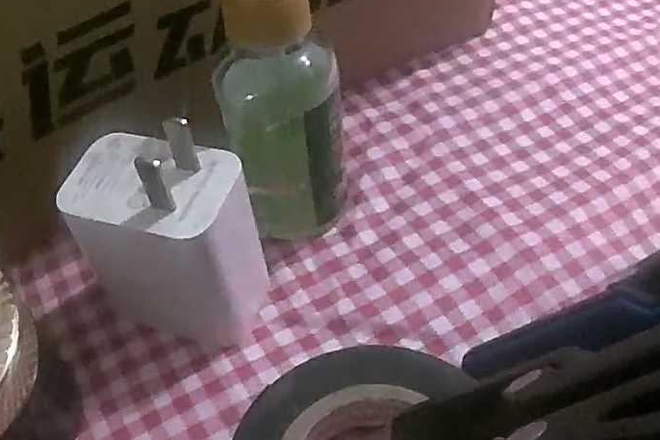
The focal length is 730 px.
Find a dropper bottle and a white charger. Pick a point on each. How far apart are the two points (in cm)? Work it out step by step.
Dropper bottle: pixel (279, 81), depth ≈ 16.1 cm
White charger: pixel (162, 220), depth ≈ 15.1 cm
Gap in the image plane ≈ 4.1 cm
Depth gap = 16.1 − 15.1 = 1.0 cm
Distance = √(gap in the image plane² + depth gap²) = √(4.1² + 1.0²) = 4.2 cm
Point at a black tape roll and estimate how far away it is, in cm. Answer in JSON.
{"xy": [349, 389], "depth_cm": 15.9}
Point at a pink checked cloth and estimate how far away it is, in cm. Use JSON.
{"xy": [648, 71], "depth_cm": 24.4}
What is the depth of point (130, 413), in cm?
17.5
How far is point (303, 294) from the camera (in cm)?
19.3
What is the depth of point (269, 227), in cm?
19.9
